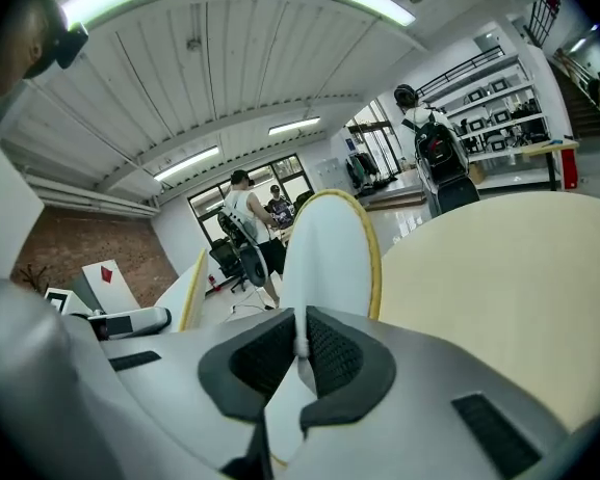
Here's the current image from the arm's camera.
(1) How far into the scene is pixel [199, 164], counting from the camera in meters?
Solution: 3.33 metres
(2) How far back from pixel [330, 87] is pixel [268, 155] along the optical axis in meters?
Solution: 2.00 metres
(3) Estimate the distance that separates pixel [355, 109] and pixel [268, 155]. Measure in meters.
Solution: 2.95 metres
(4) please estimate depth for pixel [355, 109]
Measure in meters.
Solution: 3.52 metres
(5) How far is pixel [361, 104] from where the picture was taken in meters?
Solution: 3.31 metres
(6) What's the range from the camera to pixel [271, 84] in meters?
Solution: 1.89 metres
